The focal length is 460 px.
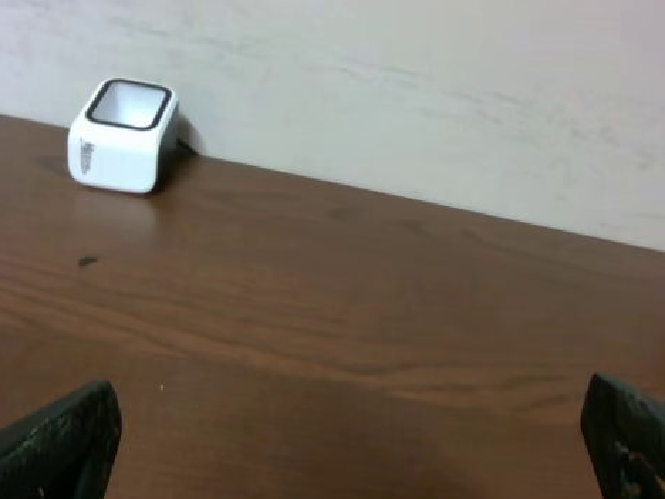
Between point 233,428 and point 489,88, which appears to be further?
point 489,88

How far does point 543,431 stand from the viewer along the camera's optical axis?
1.039ft

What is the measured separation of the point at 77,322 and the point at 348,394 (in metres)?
0.195

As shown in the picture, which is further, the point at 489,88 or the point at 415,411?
the point at 489,88

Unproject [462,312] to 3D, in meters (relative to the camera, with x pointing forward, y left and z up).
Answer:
(0.421, -0.120, -0.057)

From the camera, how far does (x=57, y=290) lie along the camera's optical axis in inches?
13.62

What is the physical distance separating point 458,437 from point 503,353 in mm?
108

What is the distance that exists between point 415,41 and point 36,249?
43.9cm

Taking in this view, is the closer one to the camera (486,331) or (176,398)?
(176,398)

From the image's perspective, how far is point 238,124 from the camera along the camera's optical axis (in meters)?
0.588

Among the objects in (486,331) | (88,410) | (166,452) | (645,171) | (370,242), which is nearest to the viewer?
(88,410)

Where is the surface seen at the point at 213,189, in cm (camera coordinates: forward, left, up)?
(53.5, 13.6, 6.9)

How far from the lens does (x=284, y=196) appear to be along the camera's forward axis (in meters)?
0.552

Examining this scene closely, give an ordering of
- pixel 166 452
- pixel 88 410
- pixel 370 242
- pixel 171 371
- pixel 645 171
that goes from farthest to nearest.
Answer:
pixel 645 171 > pixel 370 242 > pixel 171 371 > pixel 166 452 > pixel 88 410

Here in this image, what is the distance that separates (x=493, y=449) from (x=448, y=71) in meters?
0.418

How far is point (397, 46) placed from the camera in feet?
1.736

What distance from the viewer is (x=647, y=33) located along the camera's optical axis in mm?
503

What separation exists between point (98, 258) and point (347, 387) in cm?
23.4

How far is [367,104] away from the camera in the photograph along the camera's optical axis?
0.564 meters

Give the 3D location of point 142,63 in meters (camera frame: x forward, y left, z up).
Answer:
(0.559, 0.229, 0.225)

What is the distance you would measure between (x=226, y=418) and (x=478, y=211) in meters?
0.459

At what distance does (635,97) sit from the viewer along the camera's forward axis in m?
0.536

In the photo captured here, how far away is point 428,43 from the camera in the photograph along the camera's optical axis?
0.525 m
